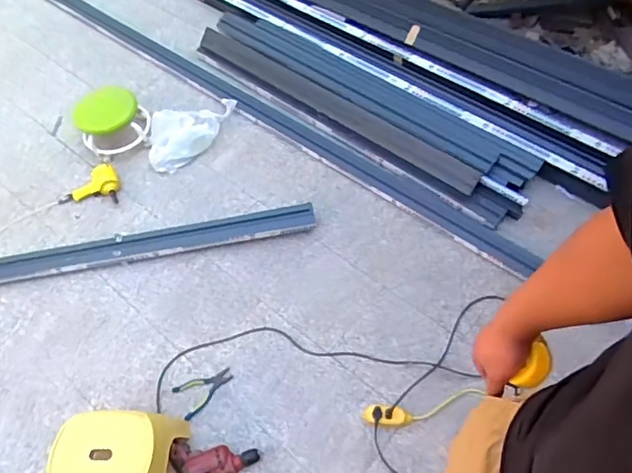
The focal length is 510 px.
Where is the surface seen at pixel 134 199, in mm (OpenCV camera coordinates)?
(-727, -147, 2052)

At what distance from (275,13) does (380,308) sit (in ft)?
5.90

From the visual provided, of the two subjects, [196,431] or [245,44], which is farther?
[245,44]

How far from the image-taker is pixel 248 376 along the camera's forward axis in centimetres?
159.4

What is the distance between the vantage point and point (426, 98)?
2.09 m

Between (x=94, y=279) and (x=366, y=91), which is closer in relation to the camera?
(x=94, y=279)

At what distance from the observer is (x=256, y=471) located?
1431mm

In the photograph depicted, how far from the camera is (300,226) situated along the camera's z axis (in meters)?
1.82

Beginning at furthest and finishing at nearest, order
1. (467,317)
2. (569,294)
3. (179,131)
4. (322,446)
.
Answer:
1. (179,131)
2. (467,317)
3. (322,446)
4. (569,294)

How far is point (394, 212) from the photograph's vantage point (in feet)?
6.15

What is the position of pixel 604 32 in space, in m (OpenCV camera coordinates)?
(1.355, -0.959, 2.435)

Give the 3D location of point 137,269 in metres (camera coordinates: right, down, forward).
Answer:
(-0.645, 0.118, 1.847)

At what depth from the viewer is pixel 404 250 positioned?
1.80 m

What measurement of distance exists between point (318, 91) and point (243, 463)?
58.41 inches

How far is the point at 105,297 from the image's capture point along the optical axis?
5.935 ft

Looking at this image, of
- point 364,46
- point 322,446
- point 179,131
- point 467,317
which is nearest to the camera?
point 322,446

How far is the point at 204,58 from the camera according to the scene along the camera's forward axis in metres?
2.50

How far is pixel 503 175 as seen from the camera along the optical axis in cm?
185.9

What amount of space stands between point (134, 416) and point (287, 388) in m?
0.44

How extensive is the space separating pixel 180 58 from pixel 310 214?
1237 millimetres

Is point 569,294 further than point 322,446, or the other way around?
point 322,446

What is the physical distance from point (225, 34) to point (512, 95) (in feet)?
4.56

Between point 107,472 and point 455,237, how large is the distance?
1.28m
